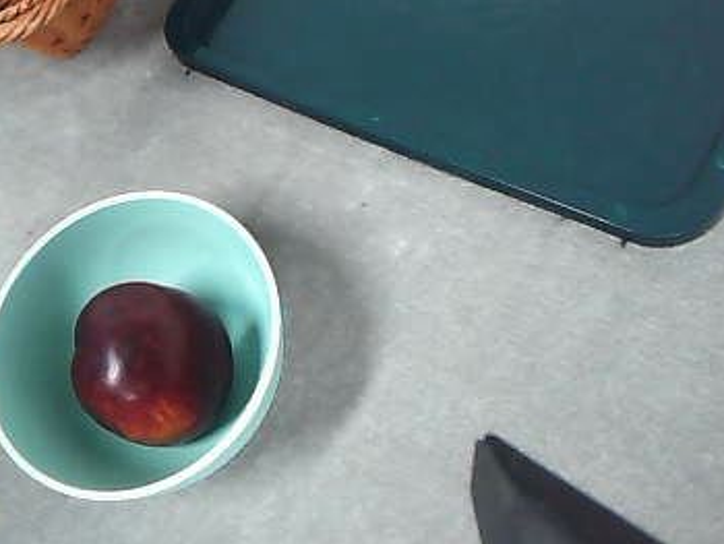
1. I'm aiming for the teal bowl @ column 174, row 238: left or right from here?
left
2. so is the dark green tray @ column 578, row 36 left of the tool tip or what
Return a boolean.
false
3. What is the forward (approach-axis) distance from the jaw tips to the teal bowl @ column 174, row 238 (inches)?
9.8 in
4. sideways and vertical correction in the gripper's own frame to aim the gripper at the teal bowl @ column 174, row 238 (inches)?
left by 0.9 in and down by 2.4 in
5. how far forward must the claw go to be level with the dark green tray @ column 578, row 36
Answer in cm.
29.7 cm
